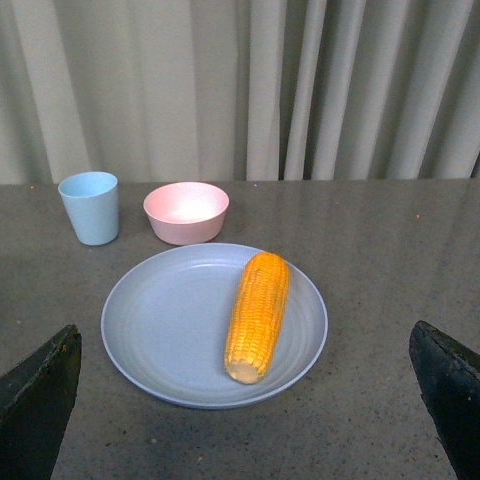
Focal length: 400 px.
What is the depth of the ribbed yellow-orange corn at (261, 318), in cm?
37.6
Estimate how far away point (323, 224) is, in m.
0.596
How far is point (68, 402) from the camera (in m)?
0.091
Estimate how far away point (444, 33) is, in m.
0.581
